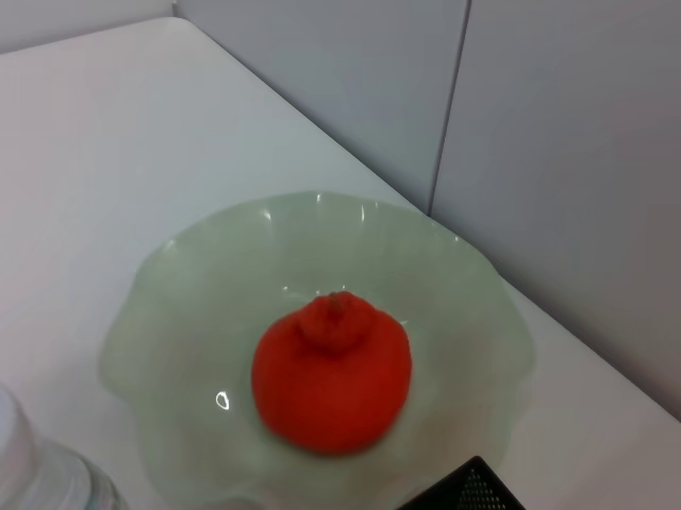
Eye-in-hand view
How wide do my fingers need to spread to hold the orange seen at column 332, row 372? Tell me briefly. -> Probably around 8.1 cm.
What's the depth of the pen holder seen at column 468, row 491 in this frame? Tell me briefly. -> That's 22.8 cm.
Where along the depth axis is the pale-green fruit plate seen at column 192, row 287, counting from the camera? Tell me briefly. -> Depth: 37.4 cm.
